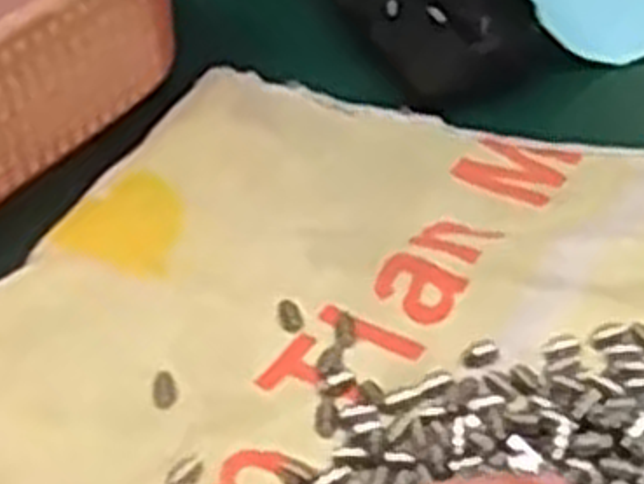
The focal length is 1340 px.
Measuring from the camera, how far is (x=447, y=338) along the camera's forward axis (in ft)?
1.239

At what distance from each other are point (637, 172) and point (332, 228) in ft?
0.320

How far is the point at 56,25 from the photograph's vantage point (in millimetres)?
406

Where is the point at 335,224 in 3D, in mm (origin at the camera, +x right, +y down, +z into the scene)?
(4, -5, 414)

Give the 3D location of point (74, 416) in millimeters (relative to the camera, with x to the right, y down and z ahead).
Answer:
(-66, 46, 370)

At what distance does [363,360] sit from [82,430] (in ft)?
0.252

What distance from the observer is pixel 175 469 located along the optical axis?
354mm

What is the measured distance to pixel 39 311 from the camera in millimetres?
394

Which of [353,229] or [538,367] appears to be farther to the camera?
[353,229]

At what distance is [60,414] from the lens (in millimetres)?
371

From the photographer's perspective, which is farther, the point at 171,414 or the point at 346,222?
the point at 346,222

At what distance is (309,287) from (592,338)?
0.280 ft

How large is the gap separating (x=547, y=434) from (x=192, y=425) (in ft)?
0.315

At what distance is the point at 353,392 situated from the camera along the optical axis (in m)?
0.365

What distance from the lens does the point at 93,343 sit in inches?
15.23

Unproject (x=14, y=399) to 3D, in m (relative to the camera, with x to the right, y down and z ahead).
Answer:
(-0.082, 0.042, 0.375)

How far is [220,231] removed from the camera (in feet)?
1.366

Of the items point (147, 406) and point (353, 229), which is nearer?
point (147, 406)

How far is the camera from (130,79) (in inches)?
17.66

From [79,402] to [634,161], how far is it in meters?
0.183

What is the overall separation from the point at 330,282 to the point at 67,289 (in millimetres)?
77
